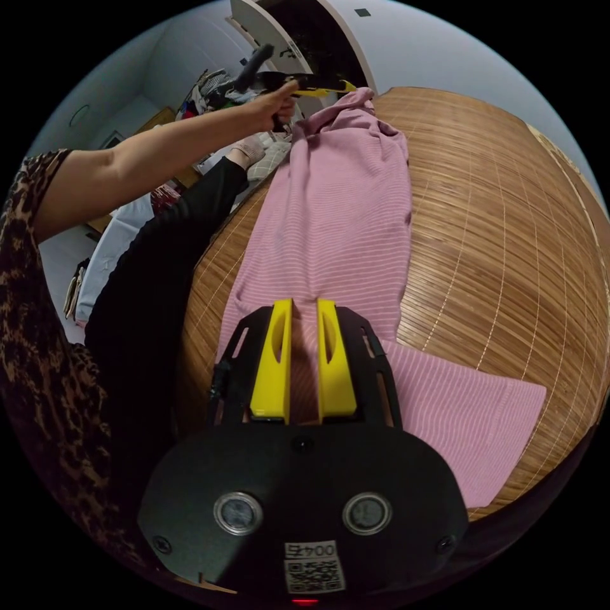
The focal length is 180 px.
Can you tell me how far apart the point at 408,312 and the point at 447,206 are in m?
0.17

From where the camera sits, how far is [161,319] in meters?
0.30

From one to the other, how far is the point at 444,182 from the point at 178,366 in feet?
1.89

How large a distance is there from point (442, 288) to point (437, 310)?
26mm

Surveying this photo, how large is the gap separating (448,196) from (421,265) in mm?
134

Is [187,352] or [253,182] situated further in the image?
[253,182]

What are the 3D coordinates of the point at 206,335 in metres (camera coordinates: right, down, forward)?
(-0.175, 0.044, 0.281)

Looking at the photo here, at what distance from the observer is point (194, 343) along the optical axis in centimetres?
29.2

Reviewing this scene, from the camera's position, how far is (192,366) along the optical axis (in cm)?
27.8

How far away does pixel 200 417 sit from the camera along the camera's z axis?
0.797 feet

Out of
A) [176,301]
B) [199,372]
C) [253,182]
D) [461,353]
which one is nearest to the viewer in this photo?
[461,353]

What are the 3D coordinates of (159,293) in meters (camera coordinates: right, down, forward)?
(-0.305, -0.033, 0.293)

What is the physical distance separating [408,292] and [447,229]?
10.6 cm

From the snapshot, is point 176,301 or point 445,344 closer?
point 445,344

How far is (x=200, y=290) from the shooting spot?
0.33 m

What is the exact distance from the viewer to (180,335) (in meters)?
0.32

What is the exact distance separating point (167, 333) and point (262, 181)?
0.43 metres

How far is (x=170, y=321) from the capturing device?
0.32 meters

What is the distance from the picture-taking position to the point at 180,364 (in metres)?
0.30

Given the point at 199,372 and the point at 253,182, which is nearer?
the point at 199,372

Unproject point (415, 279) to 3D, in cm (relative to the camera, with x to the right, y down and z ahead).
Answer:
(11.8, -3.2, 16.9)

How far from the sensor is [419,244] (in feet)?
0.58

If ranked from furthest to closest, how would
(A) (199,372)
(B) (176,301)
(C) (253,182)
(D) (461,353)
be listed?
(C) (253,182) → (B) (176,301) → (A) (199,372) → (D) (461,353)
